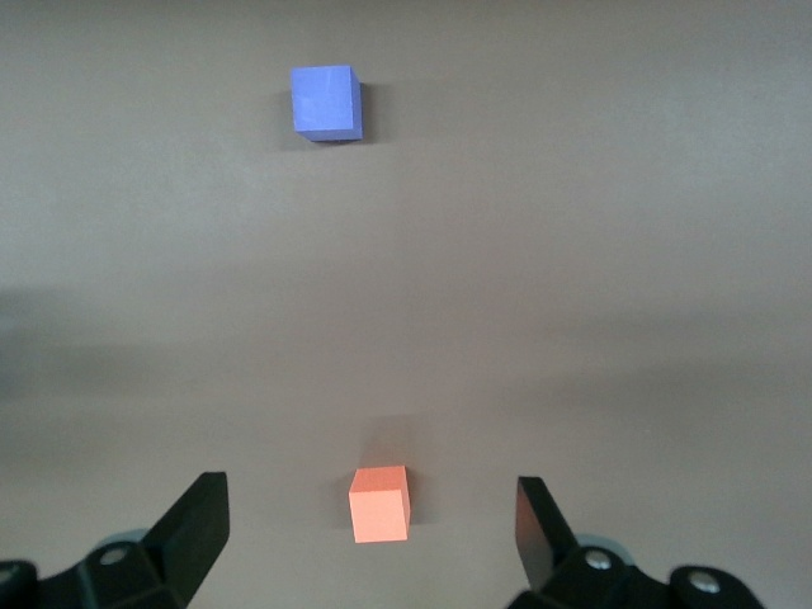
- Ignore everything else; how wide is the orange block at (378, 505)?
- 2.7 inches
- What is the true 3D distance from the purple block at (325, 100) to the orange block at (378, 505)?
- 17.2 inches
